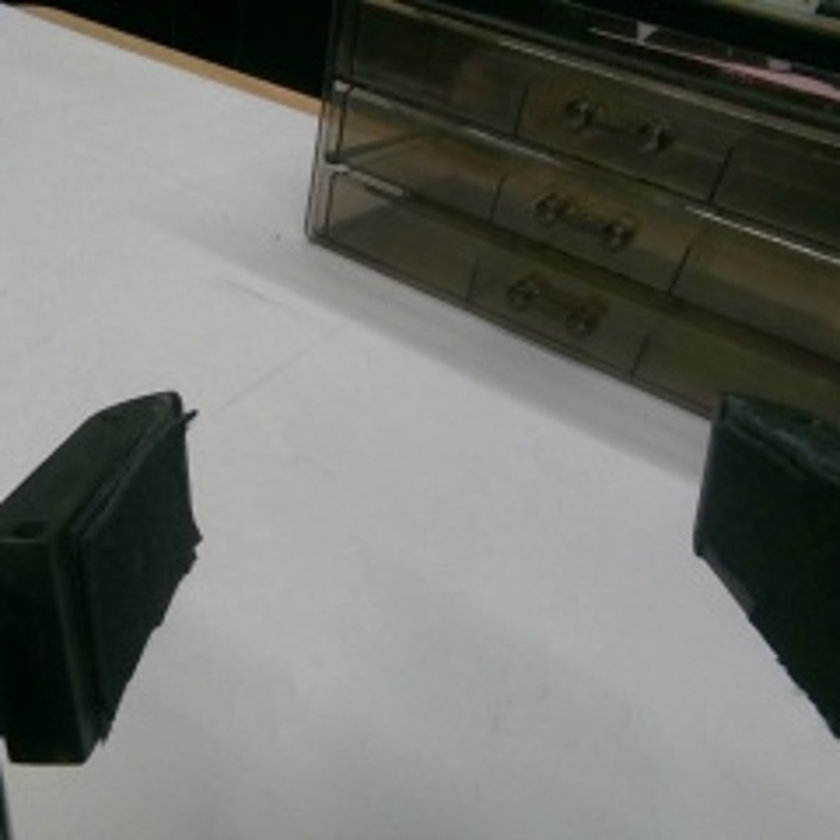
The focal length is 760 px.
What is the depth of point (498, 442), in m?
0.24
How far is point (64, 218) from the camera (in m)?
0.31
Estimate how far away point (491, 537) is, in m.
0.21
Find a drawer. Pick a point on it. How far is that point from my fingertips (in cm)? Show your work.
Where the fingertips would meet: at (443, 478), depth: about 11.2 cm
Drawer: at (645, 131), depth: about 24.5 cm
Forward = object depth - fingertip depth = 24.5 - 11.2 = 13.3 cm
Right of the fingertips: about 7.7 cm
Down from the fingertips: about -10.3 cm
Straight-line distance = sqrt(forward^2 + right^2 + down^2) = sqrt(13.3^2 + 7.7^2 + (-10.3)^2) = 18.5 cm
